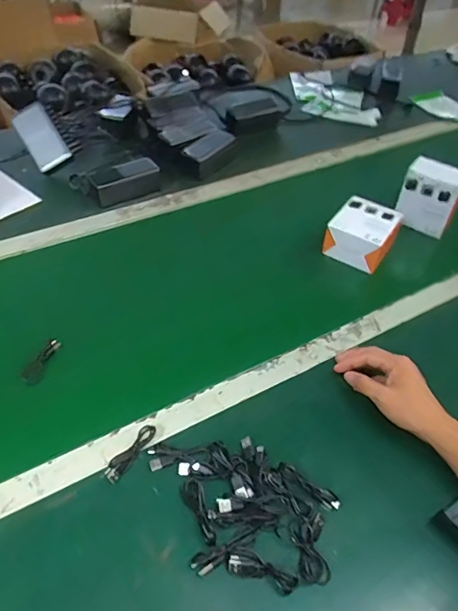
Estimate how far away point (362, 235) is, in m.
0.841
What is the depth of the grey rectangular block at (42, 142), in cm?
97.2
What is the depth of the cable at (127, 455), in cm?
56.6
